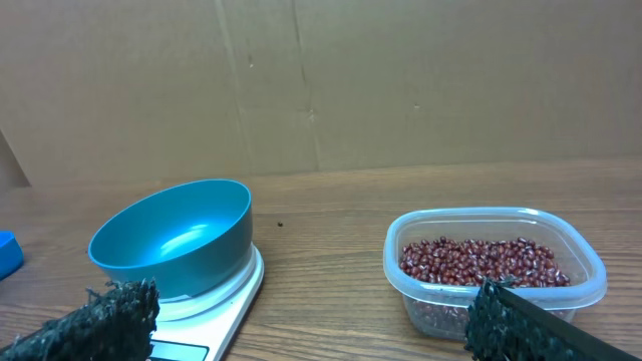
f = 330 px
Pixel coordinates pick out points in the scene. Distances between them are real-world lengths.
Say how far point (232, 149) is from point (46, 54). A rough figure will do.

That's roughly 44 cm.

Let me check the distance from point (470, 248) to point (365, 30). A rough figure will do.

Just about 38 cm.

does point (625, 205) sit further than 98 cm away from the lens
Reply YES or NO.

NO

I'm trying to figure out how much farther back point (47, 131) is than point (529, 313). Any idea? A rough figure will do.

About 70 cm further away.

